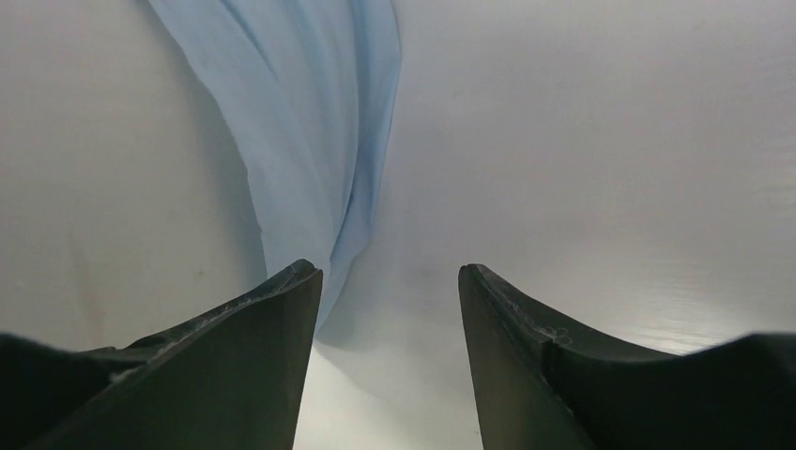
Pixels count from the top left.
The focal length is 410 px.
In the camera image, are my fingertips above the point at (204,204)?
nope
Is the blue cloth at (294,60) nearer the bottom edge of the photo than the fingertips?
nope
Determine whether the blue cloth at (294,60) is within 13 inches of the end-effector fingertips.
yep
